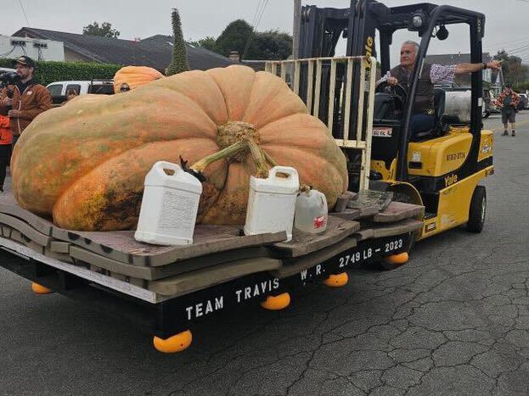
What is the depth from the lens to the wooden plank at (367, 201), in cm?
481.2
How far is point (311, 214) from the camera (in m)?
3.580
